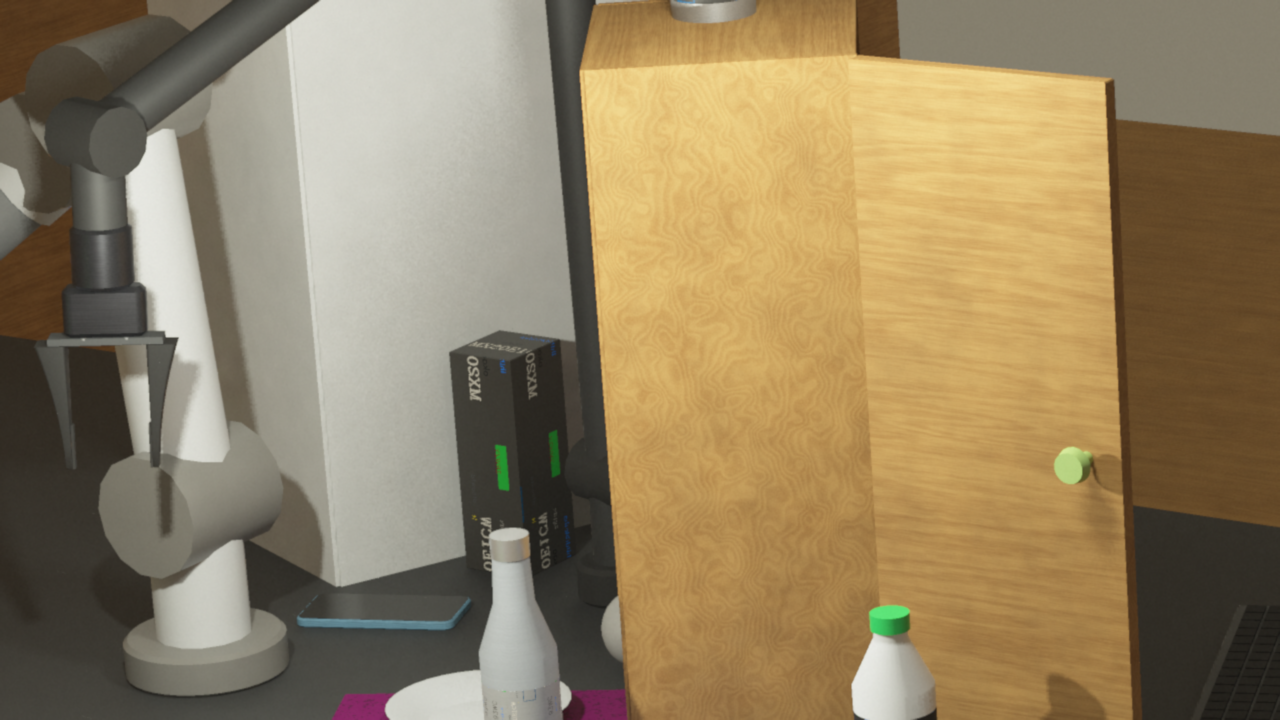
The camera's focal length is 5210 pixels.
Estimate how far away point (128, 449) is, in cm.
503.6
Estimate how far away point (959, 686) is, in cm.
399.2
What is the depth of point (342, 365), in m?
4.552
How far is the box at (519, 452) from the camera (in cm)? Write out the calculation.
Actual span ≈ 9.8 cm
Opposite edges: (458, 457), (568, 449)
Span in the image = √((568 - 458)² + (457 - 449)²) = 110 px
Depth = focal length · actual span / span in the image = 5210 · 9.8 / 110 = 464.2 cm
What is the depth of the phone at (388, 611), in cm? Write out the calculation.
Actual span ≈ 14.4 cm
Opposite edges: (304, 609), (464, 613)
Span in the image = √((464 - 304)² + (613 - 609)²) = 160 px
Depth = focal length · actual span / span in the image = 5210 · 14.4 / 160 = 468.9 cm
